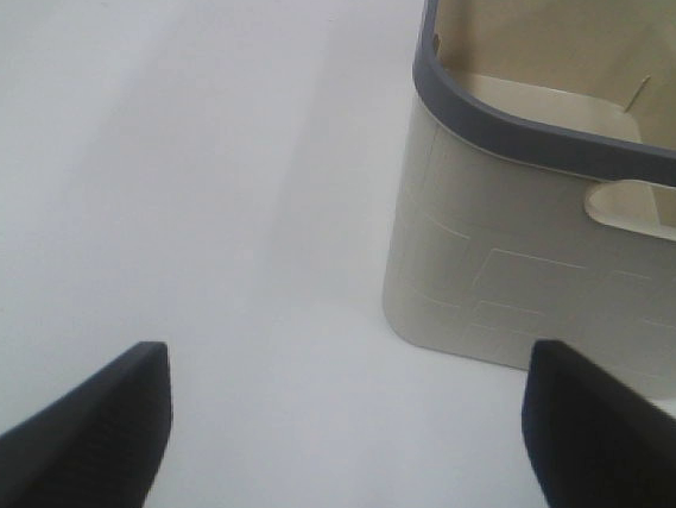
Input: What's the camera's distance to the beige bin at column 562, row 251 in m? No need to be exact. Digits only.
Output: 0.28
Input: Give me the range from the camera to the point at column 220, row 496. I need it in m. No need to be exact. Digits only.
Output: 0.34
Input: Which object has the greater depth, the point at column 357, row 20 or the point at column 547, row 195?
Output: point at column 357, row 20
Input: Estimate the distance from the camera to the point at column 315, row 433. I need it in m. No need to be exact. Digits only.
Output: 0.36
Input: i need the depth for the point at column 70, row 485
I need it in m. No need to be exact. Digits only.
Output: 0.08
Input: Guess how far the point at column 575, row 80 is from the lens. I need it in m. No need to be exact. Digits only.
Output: 0.57
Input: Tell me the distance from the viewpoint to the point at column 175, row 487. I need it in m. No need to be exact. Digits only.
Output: 0.34
